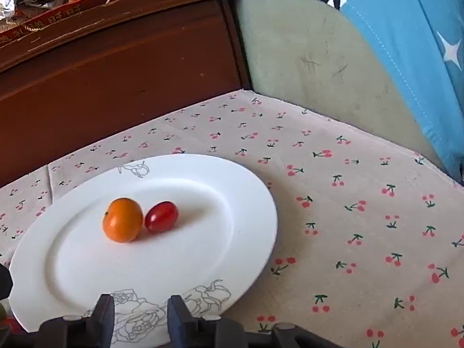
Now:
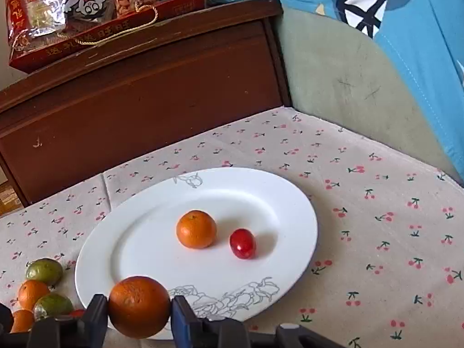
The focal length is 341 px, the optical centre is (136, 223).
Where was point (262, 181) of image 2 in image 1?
[214, 169]
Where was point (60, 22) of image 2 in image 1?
[10, 9]
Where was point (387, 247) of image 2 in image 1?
[359, 241]
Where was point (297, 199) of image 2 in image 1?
[254, 188]
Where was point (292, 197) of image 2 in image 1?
[248, 186]
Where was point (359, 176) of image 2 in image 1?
[325, 161]
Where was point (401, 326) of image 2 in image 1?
[379, 336]
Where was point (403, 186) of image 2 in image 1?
[375, 171]
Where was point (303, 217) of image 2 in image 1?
[262, 208]
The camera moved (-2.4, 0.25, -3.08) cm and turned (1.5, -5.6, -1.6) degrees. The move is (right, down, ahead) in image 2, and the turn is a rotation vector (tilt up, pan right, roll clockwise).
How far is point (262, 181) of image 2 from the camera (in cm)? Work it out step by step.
In image 1: (214, 169)
Lens distortion: too large to triangulate
Depth by eye: about 30.0 cm
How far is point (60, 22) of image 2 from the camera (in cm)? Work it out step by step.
In image 1: (10, 9)
Lens distortion: too large to triangulate
Depth by eye: about 54.6 cm
